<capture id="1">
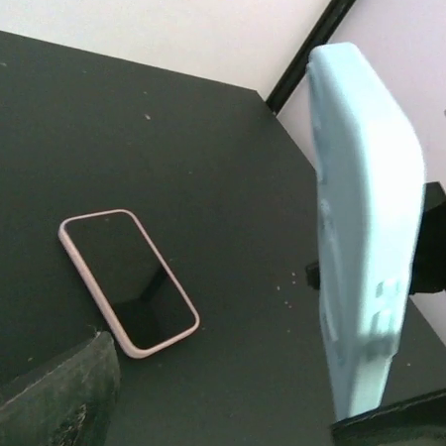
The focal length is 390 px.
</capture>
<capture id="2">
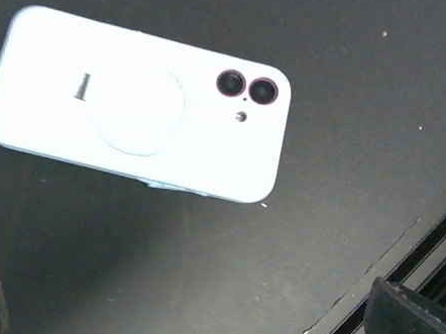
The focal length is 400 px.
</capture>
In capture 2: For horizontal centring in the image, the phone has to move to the right.
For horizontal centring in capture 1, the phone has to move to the right.
